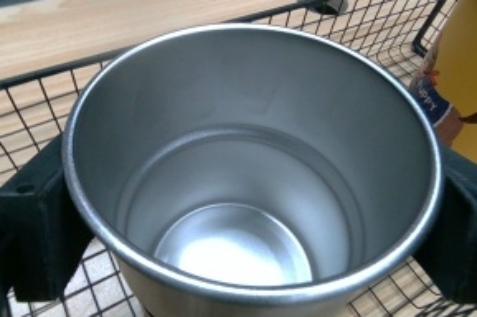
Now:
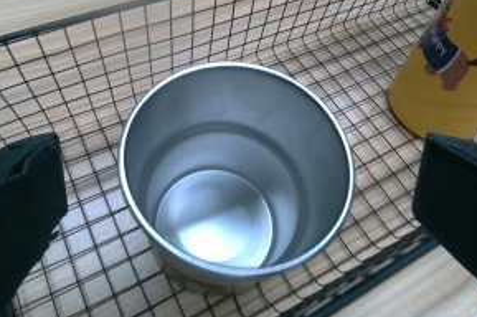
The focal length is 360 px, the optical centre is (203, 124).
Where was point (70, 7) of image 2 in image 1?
[37, 60]
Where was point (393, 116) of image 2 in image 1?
hidden
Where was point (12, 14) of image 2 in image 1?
out of view
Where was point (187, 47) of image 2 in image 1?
hidden
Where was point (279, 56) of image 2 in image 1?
hidden
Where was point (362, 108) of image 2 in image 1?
hidden
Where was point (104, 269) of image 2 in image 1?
out of view
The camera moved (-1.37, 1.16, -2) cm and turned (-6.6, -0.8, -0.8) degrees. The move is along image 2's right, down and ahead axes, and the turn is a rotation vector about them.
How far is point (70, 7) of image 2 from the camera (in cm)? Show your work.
In image 1: (37, 60)
Lens distortion: small
Corrected for the turn = (37, 60) rotated by (6.6, 0.8, 0.8) degrees = (40, 14)
Parallax in x = 40 - 70 = -30 px
Pixels from centre = 40 - 203 = -163 px
Depth = (focal length × move right - pixels from centre × move ahead) / parallax = (360 × (-1.37) - (-163) × (-2)) / (-30) = (-493.2 - 326) / (-30) = -819.2 / (-30) = 27.3 cm
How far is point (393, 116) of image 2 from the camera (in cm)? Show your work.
In image 1: hidden, so can't triangulate
Estimated depth ≈ 23.6 cm
